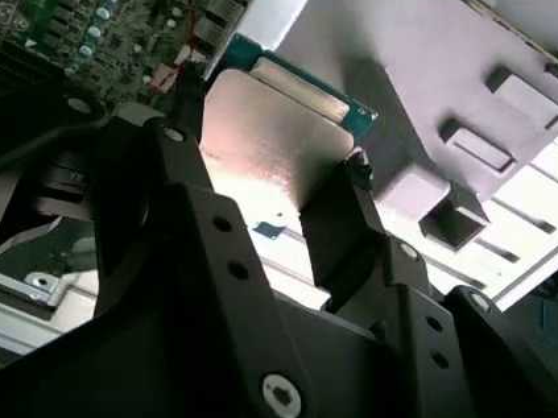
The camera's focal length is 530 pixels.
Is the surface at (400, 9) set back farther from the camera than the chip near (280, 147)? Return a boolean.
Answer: True
